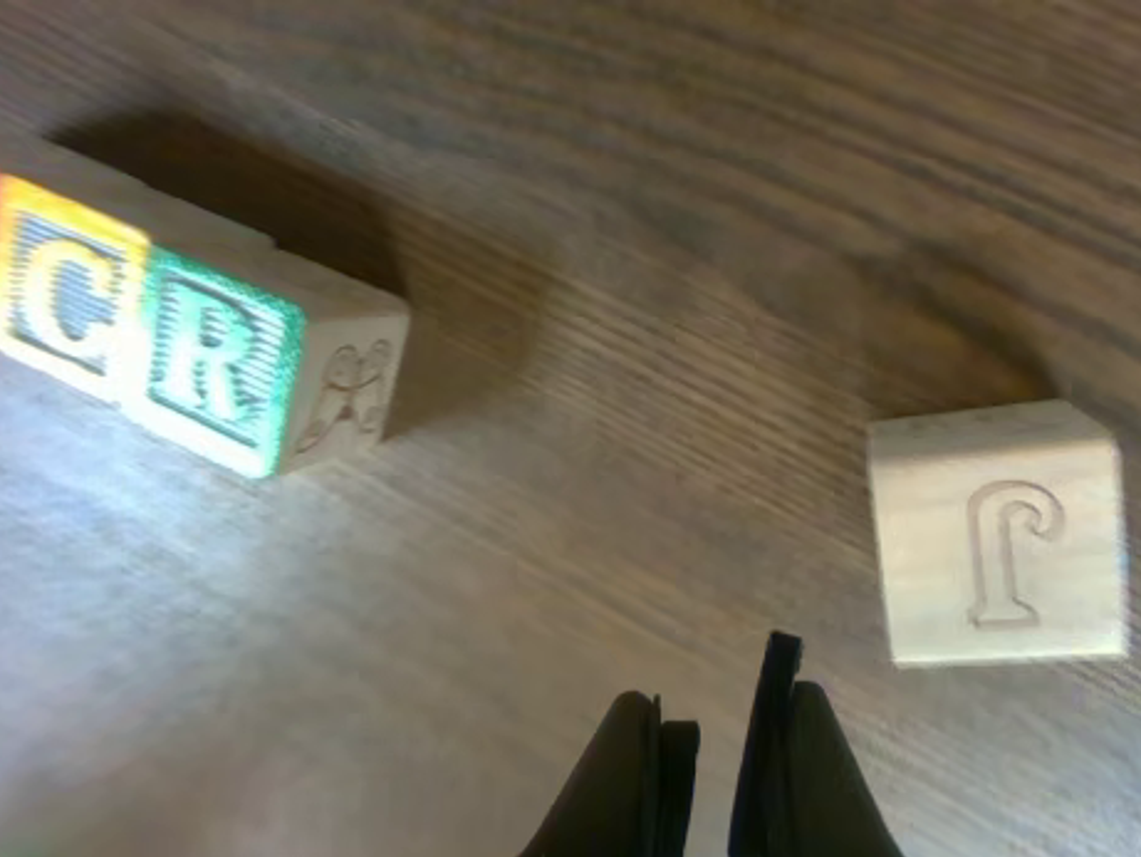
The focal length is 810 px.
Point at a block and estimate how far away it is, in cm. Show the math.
Location: (991, 479)
Opposite edges: (879, 541), (1123, 526)
Size in pixels = sqrt((1123 - 879)**2 + (541 - 526)**2) = 244 px
Physical size ~ 3.0 cm
Depth = focal length * physical size / size in pixels = 810 * 3.0 / 244 = 10.0 cm
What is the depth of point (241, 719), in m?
0.181
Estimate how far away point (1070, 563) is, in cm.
10.2
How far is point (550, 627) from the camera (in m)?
0.157
